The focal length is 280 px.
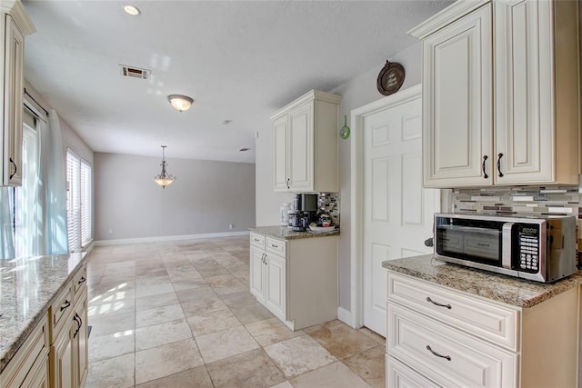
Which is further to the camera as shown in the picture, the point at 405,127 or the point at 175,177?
the point at 175,177

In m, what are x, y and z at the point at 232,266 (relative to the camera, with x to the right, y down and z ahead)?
(-1.10, 1.37, 5.30)

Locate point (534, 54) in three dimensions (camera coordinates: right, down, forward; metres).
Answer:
(1.09, -0.63, 1.27)

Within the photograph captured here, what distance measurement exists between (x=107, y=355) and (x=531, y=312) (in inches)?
113

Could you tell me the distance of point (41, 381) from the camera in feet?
3.64

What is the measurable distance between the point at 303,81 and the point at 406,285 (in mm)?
2236

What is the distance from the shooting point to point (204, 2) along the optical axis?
5.66 feet

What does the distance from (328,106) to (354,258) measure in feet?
5.15

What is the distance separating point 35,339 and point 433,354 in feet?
5.53

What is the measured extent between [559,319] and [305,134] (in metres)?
2.33

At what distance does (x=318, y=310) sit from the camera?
9.44 feet

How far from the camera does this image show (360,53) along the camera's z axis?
233 cm

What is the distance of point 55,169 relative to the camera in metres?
3.47

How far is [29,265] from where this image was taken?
174cm

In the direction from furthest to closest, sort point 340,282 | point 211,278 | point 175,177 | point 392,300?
point 175,177 → point 211,278 → point 340,282 → point 392,300

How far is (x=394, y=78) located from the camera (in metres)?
2.35

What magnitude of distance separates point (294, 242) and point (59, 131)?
10.9 ft

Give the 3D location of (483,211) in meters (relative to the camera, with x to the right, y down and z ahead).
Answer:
(1.20, 0.11, 1.76)

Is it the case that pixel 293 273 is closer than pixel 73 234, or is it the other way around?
pixel 293 273

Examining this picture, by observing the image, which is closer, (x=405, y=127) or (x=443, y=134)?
(x=443, y=134)

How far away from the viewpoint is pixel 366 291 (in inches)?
108

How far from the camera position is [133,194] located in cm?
793

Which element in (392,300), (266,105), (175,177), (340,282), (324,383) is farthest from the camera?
(175,177)
